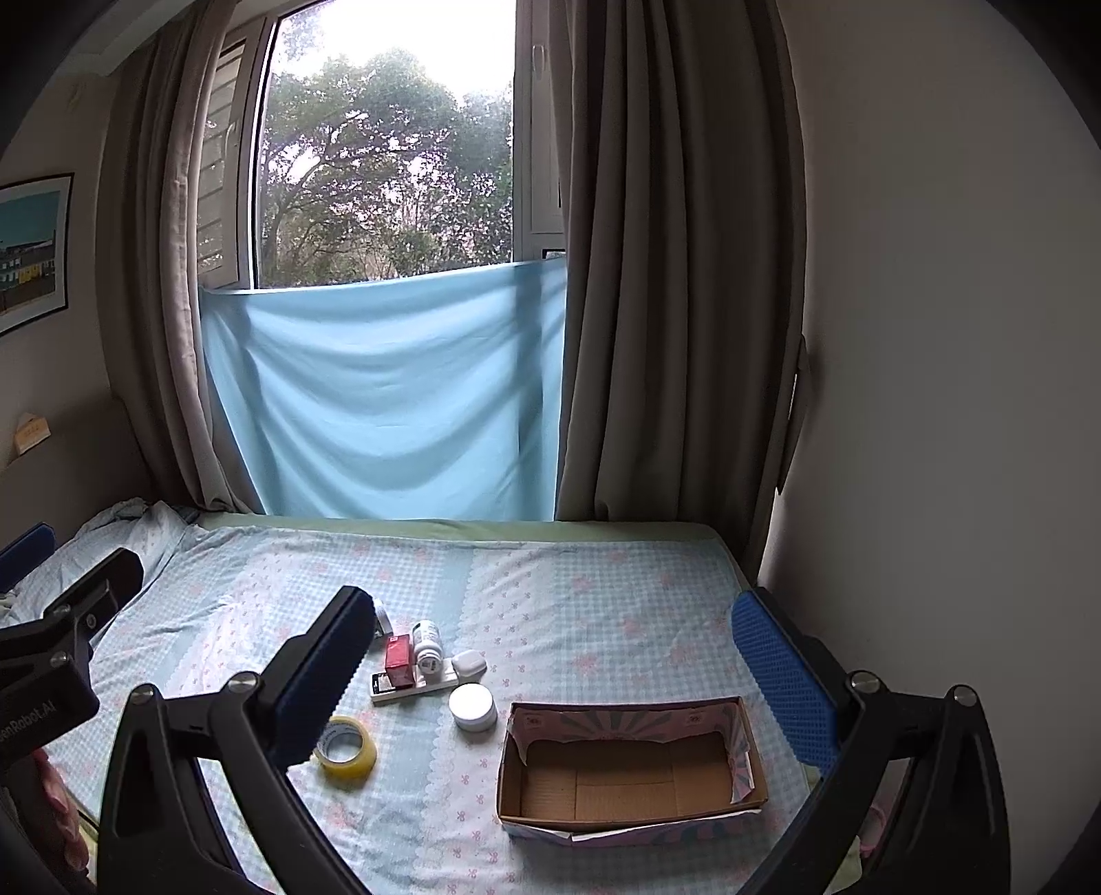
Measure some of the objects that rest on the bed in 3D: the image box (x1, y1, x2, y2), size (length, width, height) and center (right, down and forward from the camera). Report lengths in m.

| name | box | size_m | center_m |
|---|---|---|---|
| white round container | [449, 683, 498, 733] | [0.069, 0.066, 0.036] | [-0.120, 0.400, 0.549] |

